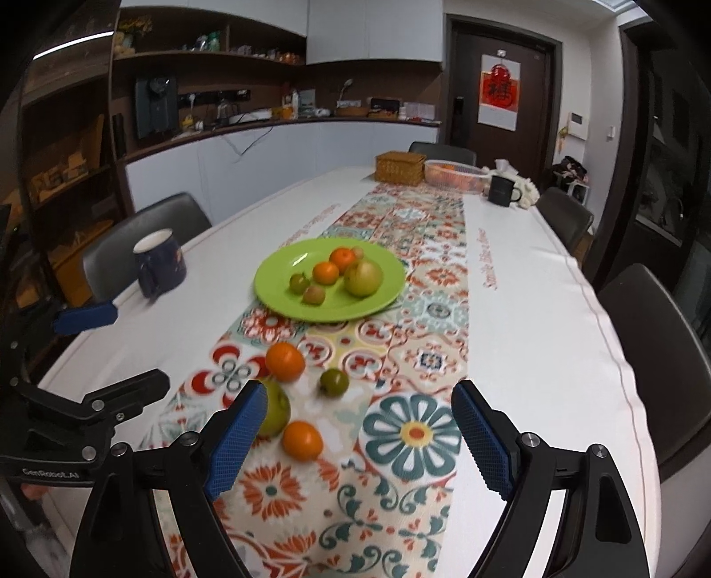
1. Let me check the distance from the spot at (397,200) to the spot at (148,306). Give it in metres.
0.660
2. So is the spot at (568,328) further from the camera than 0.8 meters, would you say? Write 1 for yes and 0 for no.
0
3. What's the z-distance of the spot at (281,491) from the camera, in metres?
0.176
